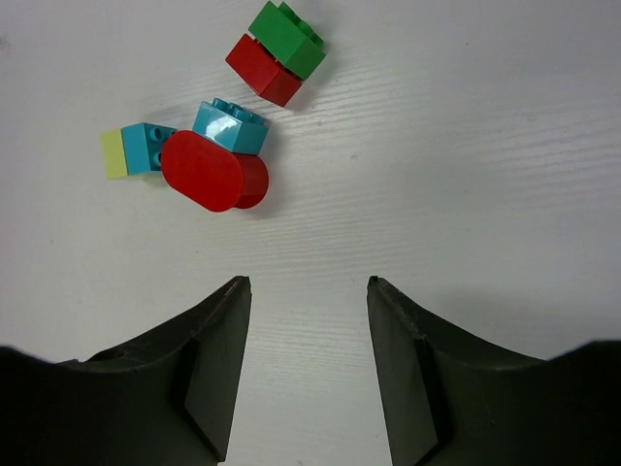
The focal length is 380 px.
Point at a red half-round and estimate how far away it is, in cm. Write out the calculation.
Position in the image: (223, 180)
Endpoints: (162, 156), (264, 195)
Size in pixels = √((264 - 162)² + (195 - 156)²) = 109 px
Actual size ≈ 6.7 cm
Depth = focal length × actual size / size in pixels = 380 × 6.7 / 109 = 23.4 cm
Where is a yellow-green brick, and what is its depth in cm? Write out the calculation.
Position in the image: (114, 164)
Endpoints: (110, 131), (117, 178)
Size in pixels = √((117 - 110)² + (178 - 131)²) = 48 px
Actual size ≈ 3.1 cm
Depth = focal length × actual size / size in pixels = 380 × 3.1 / 48 = 24.5 cm
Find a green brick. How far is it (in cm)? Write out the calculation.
Position in the image: (287, 38)
Endpoints: (273, 55), (304, 21)
Size in pixels = √((304 - 273)² + (55 - 21)²) = 46 px
Actual size ≈ 2.4 cm
Depth = focal length × actual size / size in pixels = 380 × 2.4 / 46 = 19.8 cm
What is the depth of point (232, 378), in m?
0.119
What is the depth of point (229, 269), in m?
0.267
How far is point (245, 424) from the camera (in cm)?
27.8
